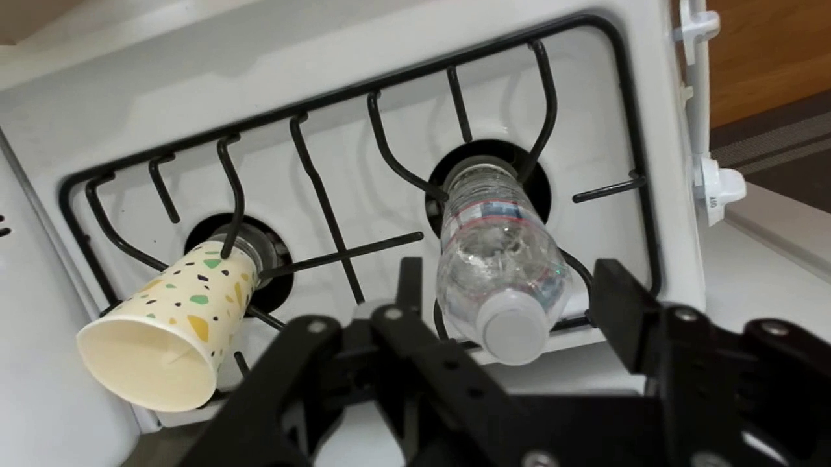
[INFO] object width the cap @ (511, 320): 2.8 centimeters
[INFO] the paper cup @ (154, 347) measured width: 8.0 centimeters
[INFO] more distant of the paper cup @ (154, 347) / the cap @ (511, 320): The paper cup
